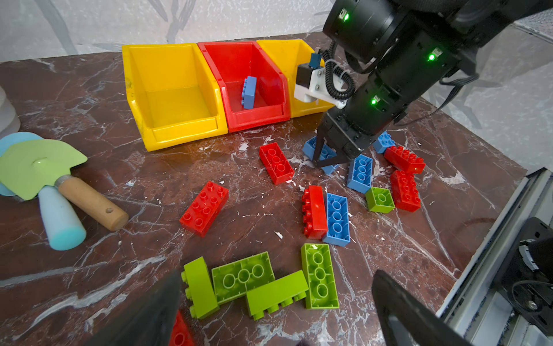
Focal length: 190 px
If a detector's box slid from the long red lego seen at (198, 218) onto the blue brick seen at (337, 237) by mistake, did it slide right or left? right
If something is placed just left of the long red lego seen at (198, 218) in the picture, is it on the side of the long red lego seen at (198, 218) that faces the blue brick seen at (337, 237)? no
